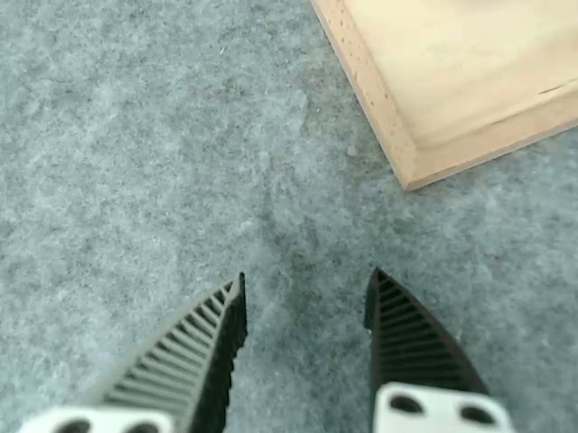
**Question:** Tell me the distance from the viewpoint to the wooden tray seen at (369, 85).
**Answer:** ~0.159m

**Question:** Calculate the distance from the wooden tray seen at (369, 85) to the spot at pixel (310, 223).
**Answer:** ~0.058m

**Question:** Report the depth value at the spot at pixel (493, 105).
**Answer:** ~0.154m

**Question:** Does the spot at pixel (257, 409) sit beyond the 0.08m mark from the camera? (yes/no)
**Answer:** yes

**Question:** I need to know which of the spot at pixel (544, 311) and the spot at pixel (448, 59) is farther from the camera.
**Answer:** the spot at pixel (448, 59)

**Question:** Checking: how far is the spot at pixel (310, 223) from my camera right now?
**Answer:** ~0.156m

